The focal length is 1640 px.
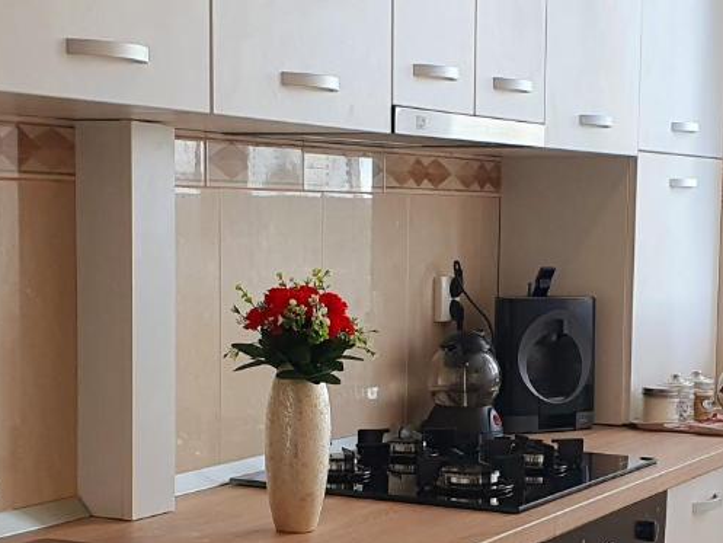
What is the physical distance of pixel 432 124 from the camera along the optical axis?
2.65 m

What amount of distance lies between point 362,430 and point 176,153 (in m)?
0.71

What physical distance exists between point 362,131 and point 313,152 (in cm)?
46

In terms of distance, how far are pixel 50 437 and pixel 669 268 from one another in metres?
1.75

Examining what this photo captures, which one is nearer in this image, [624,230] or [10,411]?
[10,411]

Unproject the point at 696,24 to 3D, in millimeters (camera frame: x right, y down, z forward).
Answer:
(761, -562, 3735)

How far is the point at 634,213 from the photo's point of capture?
139 inches

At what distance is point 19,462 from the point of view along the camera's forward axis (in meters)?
2.36

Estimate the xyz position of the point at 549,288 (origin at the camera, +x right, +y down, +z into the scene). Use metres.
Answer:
(0.41, 0.04, 3.61)

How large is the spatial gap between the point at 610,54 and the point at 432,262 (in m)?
0.56

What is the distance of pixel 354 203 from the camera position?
3.16 metres

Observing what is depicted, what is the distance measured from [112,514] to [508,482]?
681mm

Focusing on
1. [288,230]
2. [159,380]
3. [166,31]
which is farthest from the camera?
[288,230]

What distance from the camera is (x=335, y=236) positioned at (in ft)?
10.2

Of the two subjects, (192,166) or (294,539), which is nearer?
(294,539)

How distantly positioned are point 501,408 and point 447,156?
0.55 meters

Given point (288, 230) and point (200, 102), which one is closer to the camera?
point (200, 102)

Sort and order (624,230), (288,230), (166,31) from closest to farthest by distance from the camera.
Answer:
(166,31) < (288,230) < (624,230)

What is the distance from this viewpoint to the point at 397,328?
3.32 meters

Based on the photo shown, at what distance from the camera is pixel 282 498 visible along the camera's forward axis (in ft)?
7.61

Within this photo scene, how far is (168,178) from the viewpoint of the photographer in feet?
8.06

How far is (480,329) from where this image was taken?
3.59 m

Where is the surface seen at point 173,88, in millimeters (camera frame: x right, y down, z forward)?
(-236, -230, 2094)
